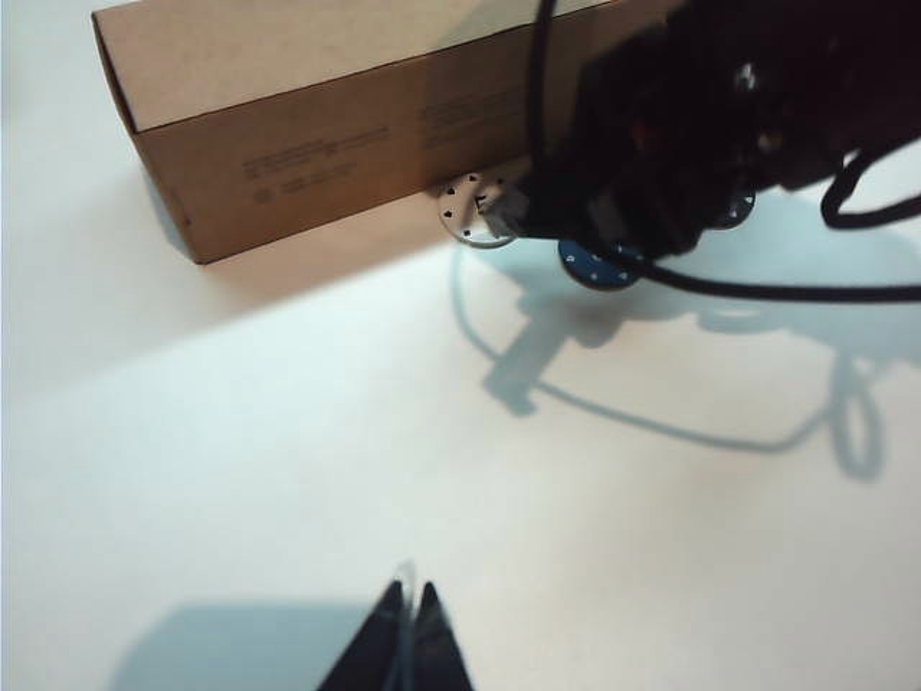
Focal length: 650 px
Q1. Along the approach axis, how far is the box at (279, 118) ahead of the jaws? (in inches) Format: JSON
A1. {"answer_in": 6.4}

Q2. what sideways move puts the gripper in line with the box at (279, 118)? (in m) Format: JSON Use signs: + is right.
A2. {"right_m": -0.056}

